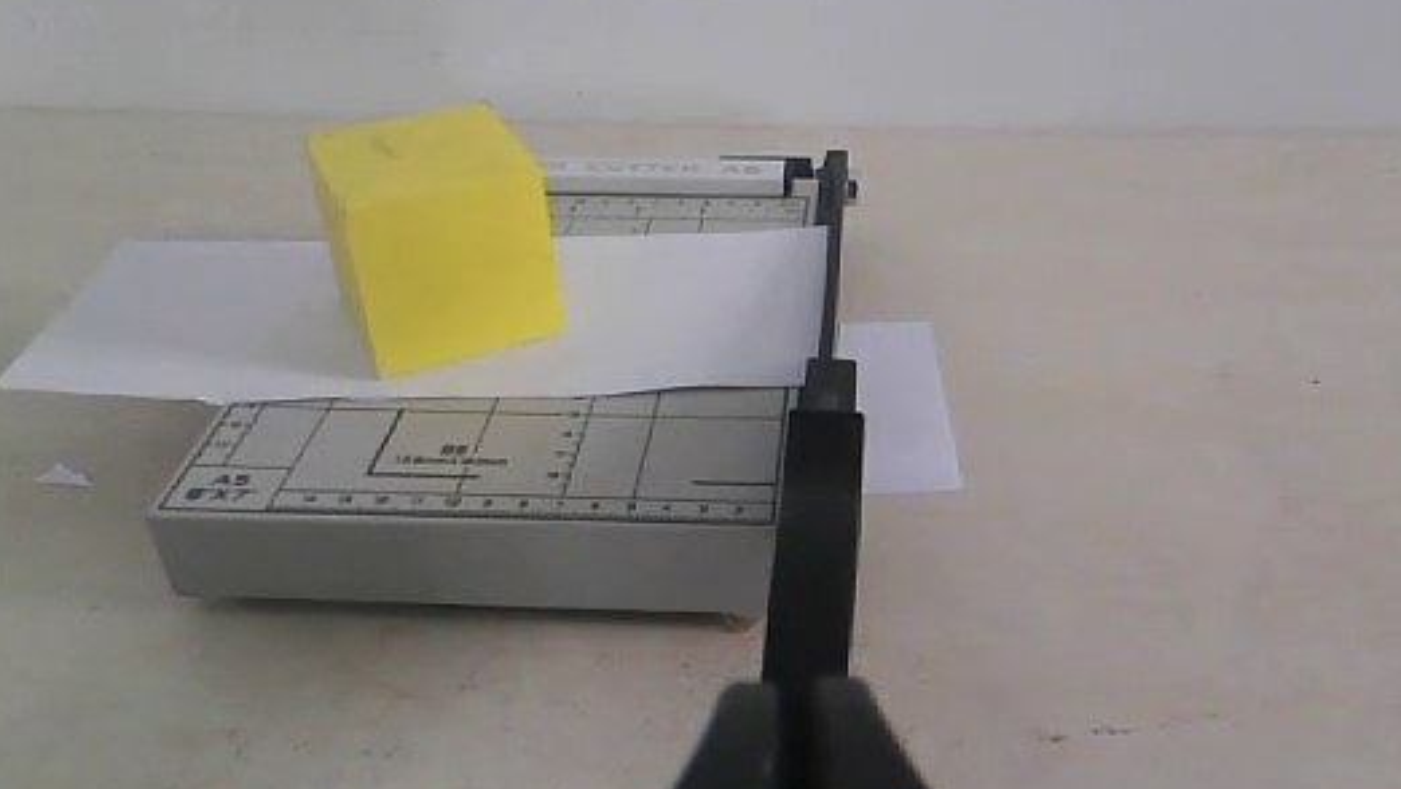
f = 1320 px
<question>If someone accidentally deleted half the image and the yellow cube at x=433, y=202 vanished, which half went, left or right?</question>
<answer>Left.</answer>
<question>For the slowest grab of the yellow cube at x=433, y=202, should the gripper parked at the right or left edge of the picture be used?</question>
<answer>Right.</answer>
